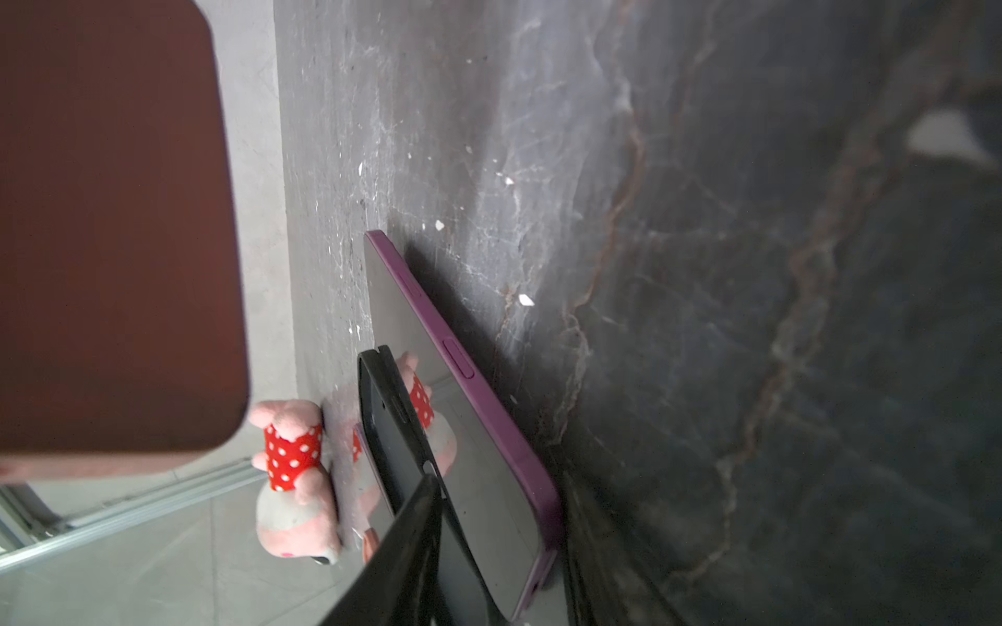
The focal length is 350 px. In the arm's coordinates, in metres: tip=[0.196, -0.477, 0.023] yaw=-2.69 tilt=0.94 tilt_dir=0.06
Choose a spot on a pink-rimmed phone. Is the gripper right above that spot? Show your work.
Pink-rimmed phone: at (499, 485)
Where the gripper would land: (500, 497)
Error right in the picture: about 0.000 m
Error up in the picture: about 0.004 m
Picture right, in the arm's axes = (cos(yaw), sin(yaw)) = (cos(-2.69), sin(-2.69)) = (-0.900, -0.436)
Picture up, in the arm's axes = (-sin(yaw), cos(yaw)) = (0.436, -0.900)
Move = error right * picture right + error up * picture up = 0.000 * (-0.900, -0.436) + 0.004 * (0.436, -0.900) = (0.002, -0.004) m
Target = tip + move = (0.196, -0.477) + (0.002, -0.004) = (0.198, -0.481) m
Length of the move = sqrt(0.002^2 + (-0.004)^2) = 0.004 m
Lined up (within 0.02 m)? 0.004 < 0.02, so yes
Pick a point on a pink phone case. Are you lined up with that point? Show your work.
Pink phone case: at (523, 461)
Where the gripper would land: (500, 497)
Error right in the picture: about 0.007 m
Error up in the picture: about 0.013 m
Picture right, in the arm's axes = (cos(yaw), sin(yaw)) = (cos(-2.69), sin(-2.69)) = (-0.900, -0.436)
Picture up, in the arm's axes = (-sin(yaw), cos(yaw)) = (0.436, -0.900)
Move = error right * picture right + error up * picture up = 0.007 * (-0.900, -0.436) + 0.013 * (0.436, -0.900) = (-0.001, -0.015) m
Target = tip + move = (0.196, -0.477) + (-0.001, -0.015) = (0.195, -0.492) m
Length of the move = sqrt((-0.001)^2 + (-0.015)^2) = 0.015 m
Lined up (within 0.02 m)? 0.015 < 0.02, so yes
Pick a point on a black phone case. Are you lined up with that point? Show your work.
Black phone case: at (377, 394)
Where the gripper would land: (500, 497)
Error right in the picture: about -0.119 m
Error up in the picture: about -0.014 m, after correcting for the viewing angle (in raw pixels, the point is above the landing spot)
Picture right, in the arm's axes = (cos(yaw), sin(yaw)) = (cos(-2.69), sin(-2.69)) = (-0.900, -0.436)
Picture up, in the arm's axes = (-sin(yaw), cos(yaw)) = (0.436, -0.900)
Move = error right * picture right + error up * picture up = -0.119 * (-0.900, -0.436) + (-0.014) * (0.436, -0.900) = (0.101, 0.064) m
Target = tip + move = (0.196, -0.477) + (0.101, 0.064) = (0.297, -0.413) m
Length of the move = sqrt(0.101^2 + 0.064^2) = 0.120 m
Lined up (within 0.02 m)? 0.120 >= 0.02, so no
